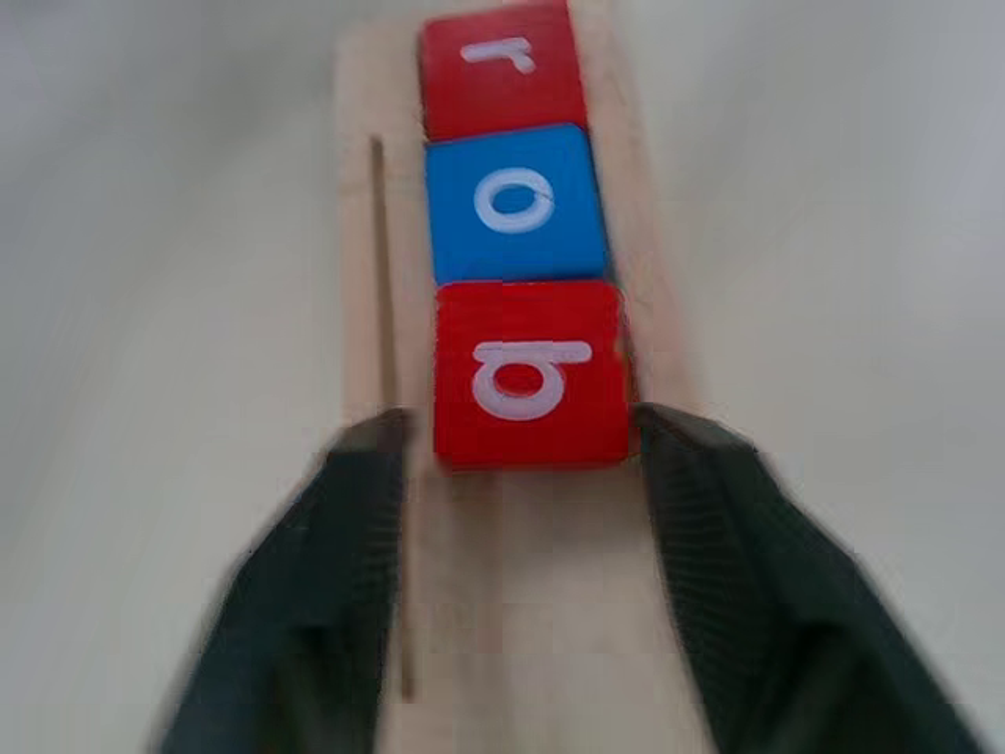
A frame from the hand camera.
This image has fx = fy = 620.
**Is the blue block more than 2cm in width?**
yep

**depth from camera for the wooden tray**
10.0cm

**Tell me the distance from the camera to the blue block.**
11.5cm

